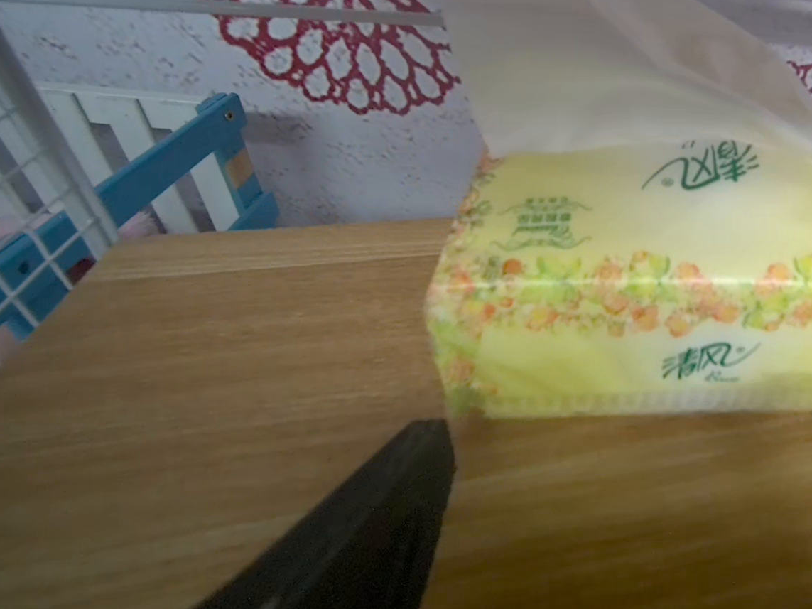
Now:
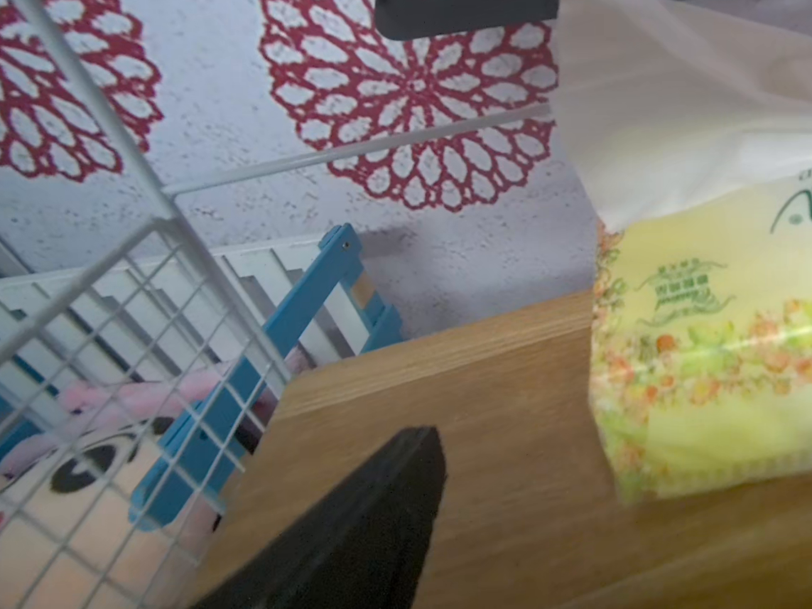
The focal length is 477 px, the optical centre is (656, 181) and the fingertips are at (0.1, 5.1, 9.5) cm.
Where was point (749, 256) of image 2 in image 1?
[615, 205]
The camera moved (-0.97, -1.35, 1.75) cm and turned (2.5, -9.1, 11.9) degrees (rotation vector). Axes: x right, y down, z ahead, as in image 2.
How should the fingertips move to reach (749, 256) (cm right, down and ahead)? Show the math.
Same point in image 1: (615, 205)
Lens distortion: small, but non-square pixels can throw off triangulation
Depth ~ 12.4 cm
Right of the camera ~ 2.4 cm
Down from the camera ~ 1.8 cm
From the fingertips = (right, down, depth) - fingertips = (2.4, 1.8, 12.4) - (0.1, 5.1, 9.5) = (2.3, -3.3, 2.9) cm
If I closed now, would that point be between the fingertips? no
